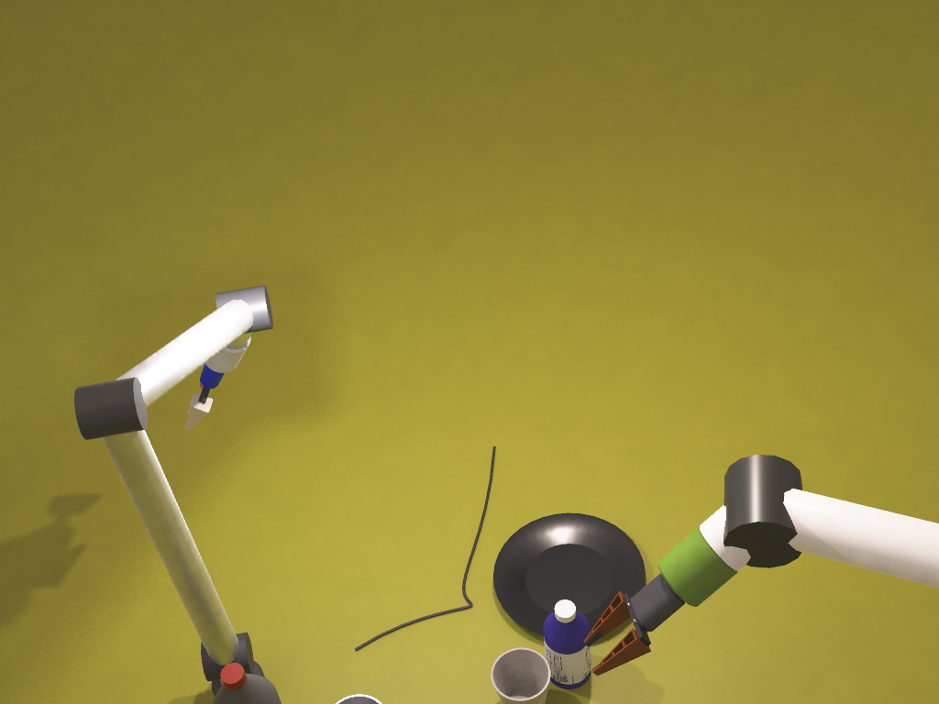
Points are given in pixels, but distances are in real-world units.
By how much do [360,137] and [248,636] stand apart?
53.30 inches

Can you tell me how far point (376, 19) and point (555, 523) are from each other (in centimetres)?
162.6

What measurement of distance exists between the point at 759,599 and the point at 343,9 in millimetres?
1951

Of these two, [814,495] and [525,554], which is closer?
[814,495]

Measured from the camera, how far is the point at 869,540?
4.867 feet

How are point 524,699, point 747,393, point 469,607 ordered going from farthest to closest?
point 747,393, point 469,607, point 524,699

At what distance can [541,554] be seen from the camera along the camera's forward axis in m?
2.14

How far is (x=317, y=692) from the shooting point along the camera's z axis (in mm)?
2007

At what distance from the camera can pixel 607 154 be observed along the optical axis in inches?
112.15

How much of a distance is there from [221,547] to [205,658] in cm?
31.7

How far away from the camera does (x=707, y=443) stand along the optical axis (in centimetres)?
227.6

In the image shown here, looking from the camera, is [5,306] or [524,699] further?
[5,306]

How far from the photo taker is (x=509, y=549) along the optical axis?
7.017ft

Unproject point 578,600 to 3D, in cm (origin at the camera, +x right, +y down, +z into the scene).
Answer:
(17.0, 38.9, 207.5)

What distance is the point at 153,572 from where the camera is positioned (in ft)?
7.18

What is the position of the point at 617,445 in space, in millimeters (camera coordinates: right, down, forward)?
(255, 160, 2290)

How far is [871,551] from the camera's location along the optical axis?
1.48 meters
